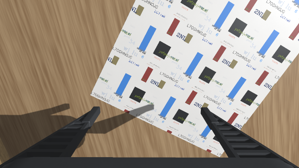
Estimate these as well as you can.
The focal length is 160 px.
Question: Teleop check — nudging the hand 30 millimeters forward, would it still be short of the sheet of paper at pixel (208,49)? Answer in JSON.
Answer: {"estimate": true}

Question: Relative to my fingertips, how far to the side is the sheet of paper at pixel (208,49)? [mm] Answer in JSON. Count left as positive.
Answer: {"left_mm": -72}

